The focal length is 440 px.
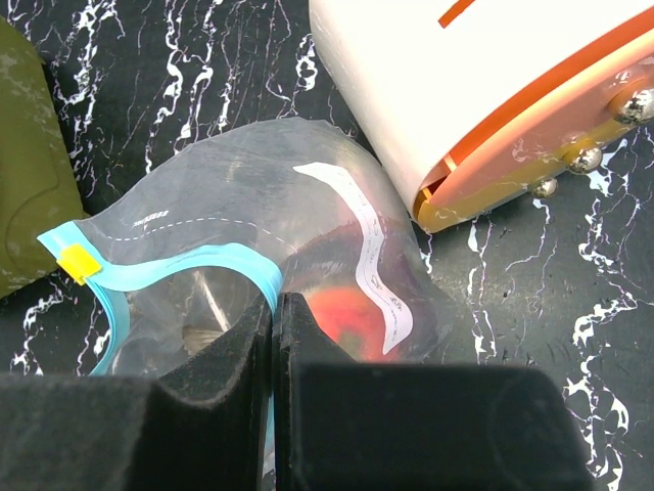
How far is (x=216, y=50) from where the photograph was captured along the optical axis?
1.760ft

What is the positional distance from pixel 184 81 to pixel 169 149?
0.294ft

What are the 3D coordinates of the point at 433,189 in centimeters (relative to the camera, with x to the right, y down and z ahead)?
(6.7, -3.5, 28.6)

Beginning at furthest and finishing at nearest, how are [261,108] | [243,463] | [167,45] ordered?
[167,45] → [261,108] → [243,463]

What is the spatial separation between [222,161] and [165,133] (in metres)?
0.356

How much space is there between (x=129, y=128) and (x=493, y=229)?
0.440 m

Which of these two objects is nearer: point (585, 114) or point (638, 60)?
point (638, 60)

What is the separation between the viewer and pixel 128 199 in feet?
0.629

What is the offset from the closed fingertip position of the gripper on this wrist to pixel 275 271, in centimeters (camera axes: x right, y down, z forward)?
(-0.2, -0.9, 1.8)

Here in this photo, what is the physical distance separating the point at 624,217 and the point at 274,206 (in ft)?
1.228

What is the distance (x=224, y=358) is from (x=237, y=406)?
0.70 inches

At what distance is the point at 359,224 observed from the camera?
21.5cm

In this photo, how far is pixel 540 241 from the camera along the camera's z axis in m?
0.434

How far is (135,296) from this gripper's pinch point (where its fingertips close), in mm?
67

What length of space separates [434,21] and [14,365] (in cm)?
57.9

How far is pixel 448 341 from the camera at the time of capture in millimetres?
432

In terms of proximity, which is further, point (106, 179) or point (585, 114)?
point (106, 179)

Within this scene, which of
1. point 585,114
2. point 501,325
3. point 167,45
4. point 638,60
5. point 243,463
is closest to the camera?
point 243,463

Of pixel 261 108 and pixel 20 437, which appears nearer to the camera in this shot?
pixel 20 437

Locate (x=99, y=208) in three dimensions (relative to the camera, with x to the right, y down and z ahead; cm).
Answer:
(-28.0, -4.6, 52.7)

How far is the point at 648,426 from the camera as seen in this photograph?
0.392 m

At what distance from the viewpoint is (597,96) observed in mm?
224

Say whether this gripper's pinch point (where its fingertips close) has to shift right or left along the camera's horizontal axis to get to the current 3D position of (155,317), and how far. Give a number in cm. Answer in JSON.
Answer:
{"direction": "left", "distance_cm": 5.5}

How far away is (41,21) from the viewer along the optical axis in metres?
0.598

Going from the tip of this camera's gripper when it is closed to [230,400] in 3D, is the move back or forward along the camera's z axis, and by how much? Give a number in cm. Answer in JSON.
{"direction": "back", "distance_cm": 8.2}

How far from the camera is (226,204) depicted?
0.196 meters

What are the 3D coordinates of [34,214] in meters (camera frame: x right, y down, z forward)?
(-0.298, -0.032, 0.430)
